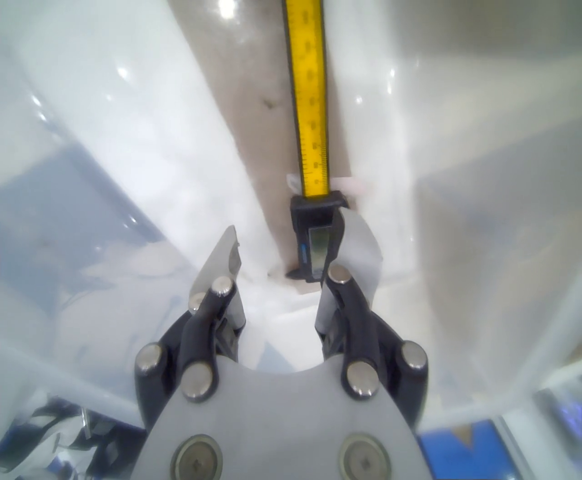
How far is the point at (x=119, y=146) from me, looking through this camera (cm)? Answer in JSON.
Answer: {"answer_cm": 12.0}
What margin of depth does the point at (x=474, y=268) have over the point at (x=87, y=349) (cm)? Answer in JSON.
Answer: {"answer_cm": 5.9}
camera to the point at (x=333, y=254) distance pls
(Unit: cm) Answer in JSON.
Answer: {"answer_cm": 9.9}
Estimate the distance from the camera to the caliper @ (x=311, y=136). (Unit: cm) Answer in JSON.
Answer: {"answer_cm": 10.7}
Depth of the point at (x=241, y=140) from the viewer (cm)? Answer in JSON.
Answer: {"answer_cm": 11.8}
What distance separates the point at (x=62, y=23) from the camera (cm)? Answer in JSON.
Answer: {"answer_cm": 8.5}
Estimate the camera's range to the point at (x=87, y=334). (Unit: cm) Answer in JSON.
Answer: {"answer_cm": 10.3}
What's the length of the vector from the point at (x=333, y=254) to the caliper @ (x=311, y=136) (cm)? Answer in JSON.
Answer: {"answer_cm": 5.9}
